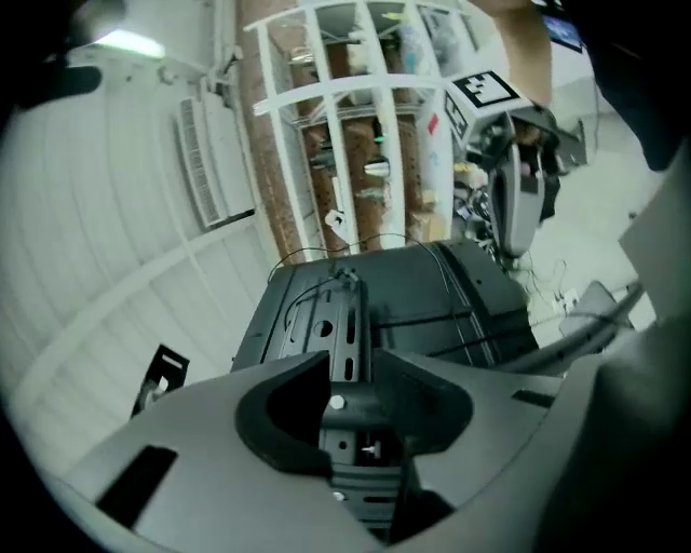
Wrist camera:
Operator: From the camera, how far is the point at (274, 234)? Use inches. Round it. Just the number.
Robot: 80
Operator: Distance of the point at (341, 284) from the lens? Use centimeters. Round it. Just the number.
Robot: 32
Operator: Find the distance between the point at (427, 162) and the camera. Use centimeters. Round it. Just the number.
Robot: 131
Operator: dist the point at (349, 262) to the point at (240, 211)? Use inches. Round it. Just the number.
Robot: 63
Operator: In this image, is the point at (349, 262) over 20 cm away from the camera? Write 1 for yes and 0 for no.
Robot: 1
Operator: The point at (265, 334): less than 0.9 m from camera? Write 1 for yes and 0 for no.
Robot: 1
